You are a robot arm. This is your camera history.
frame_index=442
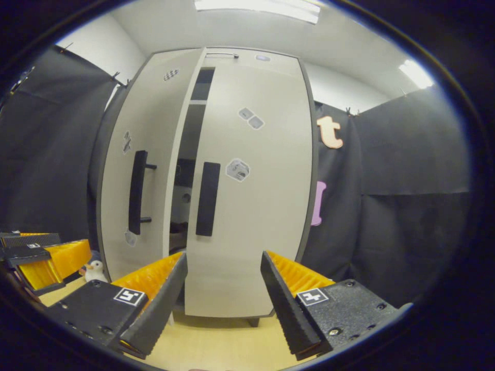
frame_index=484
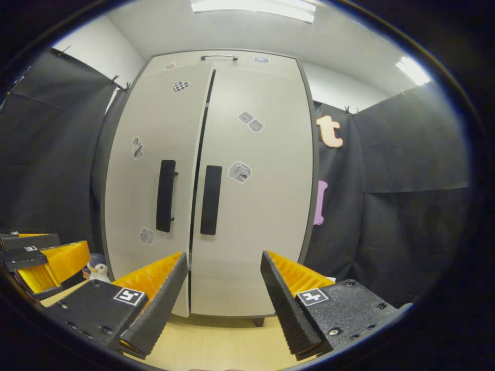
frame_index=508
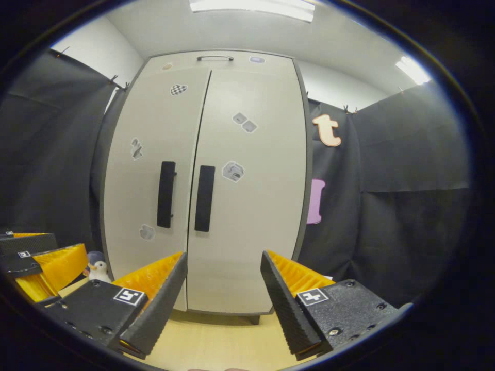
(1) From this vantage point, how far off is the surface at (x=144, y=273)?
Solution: 3.2 inches.
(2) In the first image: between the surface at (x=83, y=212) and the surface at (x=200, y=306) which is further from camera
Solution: The surface at (x=83, y=212).
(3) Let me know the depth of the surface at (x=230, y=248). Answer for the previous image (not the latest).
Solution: 12.5 inches.
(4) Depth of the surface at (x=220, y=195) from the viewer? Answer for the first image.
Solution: 12.4 inches.
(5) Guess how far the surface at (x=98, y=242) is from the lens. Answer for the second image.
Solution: 25.3 inches.
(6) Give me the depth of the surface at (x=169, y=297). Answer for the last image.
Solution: 2.8 inches.
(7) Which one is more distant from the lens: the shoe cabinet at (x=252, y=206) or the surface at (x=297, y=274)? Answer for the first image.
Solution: The shoe cabinet at (x=252, y=206).
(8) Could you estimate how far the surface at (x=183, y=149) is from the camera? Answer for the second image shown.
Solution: 12.4 inches.
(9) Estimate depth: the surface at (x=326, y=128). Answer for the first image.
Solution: 36.0 inches.
